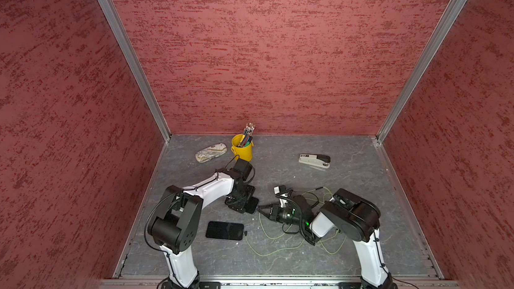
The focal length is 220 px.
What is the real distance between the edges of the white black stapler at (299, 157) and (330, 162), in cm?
14.8
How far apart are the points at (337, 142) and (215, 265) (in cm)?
85.1
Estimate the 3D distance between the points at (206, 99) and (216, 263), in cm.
73.0
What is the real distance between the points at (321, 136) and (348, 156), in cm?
18.7
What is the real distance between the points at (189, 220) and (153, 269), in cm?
48.0
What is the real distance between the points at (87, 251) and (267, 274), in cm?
59.4
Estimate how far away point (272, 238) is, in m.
0.883
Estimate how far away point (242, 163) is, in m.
0.798
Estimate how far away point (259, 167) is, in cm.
111.6
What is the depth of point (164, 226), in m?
0.498
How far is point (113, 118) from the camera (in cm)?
82.9
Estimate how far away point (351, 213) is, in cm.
57.0
